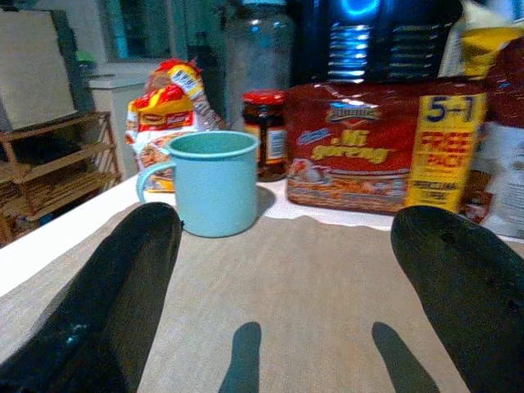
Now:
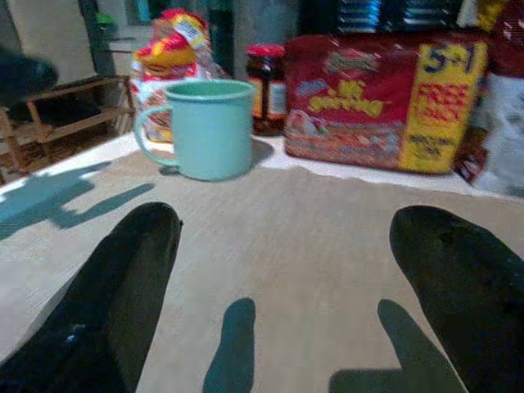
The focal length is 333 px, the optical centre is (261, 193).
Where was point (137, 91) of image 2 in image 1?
[132, 141]
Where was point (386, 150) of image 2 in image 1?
[392, 196]
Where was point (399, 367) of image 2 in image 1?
out of view
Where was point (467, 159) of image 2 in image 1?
[472, 203]
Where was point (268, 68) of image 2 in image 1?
[266, 115]
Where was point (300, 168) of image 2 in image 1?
[307, 217]
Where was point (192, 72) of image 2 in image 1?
[189, 121]
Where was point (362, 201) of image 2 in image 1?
[377, 254]
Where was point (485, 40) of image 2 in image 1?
[483, 91]
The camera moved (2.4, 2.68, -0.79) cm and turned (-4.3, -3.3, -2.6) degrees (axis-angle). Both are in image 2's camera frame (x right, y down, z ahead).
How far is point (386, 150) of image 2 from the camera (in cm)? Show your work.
In image 1: (392, 196)
Lens distortion: small
Corrected for the turn = (392, 196) rotated by (4.3, 3.3, 2.6) degrees = (415, 177)
Parallax in x = 415 - 386 = 29 px
Pixels from centre = 415 - 261 = 154 px
Depth = (focal length · move right - pixels from centre · move ahead) / parallax = (333 · 2.4 - 154 · (-0.79)) / 29 = (799.2 - (-121.66)) / 29 = 920.86 / 29 = 31.8 cm
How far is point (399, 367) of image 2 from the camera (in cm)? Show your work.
In image 1: out of view, so can't triangulate
Estimated depth ≈ 14.4 cm
